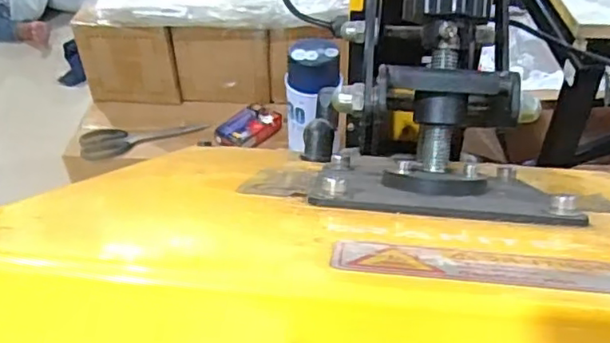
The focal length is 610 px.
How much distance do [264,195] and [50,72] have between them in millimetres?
2079

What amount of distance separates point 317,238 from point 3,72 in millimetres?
2237

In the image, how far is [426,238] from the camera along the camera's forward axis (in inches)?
9.50

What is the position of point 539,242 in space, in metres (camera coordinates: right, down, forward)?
(0.095, 0.029, 0.248)

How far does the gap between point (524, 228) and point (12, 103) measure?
224.2 cm

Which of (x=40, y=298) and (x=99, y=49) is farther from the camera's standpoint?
(x=99, y=49)

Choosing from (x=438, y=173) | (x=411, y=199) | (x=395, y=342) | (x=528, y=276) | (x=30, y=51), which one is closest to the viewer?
(x=395, y=342)

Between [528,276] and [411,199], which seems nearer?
[528,276]

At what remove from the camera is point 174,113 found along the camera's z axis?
3.303 ft

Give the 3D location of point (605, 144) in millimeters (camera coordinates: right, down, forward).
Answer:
(586, -52, 1194)

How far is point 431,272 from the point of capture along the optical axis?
196mm

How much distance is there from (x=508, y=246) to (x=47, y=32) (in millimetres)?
2196

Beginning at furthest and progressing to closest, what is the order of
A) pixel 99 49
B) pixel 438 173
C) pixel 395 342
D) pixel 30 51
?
pixel 30 51 > pixel 99 49 > pixel 438 173 > pixel 395 342

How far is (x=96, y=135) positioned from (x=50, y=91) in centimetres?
142.5

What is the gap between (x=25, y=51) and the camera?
7.035 ft

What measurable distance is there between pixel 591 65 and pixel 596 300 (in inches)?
25.01

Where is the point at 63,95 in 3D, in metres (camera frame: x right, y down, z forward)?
(-0.871, -0.275, 2.209)

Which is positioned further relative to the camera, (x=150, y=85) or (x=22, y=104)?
(x=22, y=104)

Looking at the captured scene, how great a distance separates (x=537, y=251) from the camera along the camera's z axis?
231 millimetres

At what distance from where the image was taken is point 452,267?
202 millimetres

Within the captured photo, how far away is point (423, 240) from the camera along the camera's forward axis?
0.238m

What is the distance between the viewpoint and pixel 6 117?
220.8cm

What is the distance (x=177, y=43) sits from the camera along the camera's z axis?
96.4 cm
